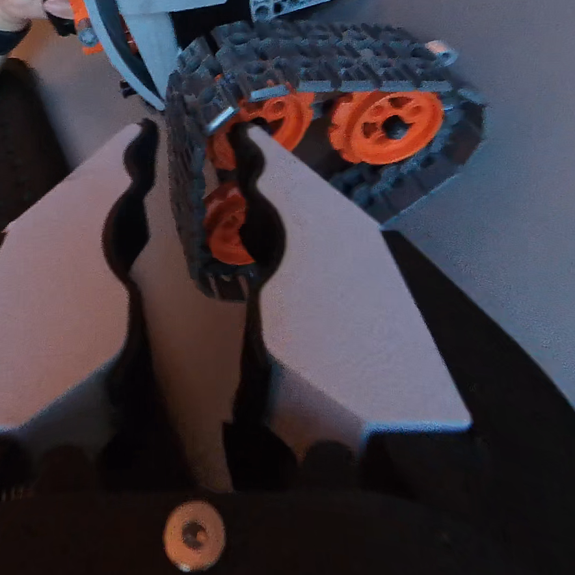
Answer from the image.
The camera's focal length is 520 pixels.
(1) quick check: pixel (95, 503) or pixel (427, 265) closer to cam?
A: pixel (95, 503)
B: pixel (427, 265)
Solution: A
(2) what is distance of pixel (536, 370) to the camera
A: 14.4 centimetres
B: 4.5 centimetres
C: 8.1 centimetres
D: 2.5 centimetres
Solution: C
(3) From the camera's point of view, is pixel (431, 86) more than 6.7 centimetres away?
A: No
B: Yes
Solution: B
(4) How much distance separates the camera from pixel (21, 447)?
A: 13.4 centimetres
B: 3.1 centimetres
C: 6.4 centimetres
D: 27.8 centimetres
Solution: C
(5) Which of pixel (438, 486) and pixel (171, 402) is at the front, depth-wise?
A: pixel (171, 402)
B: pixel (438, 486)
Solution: B
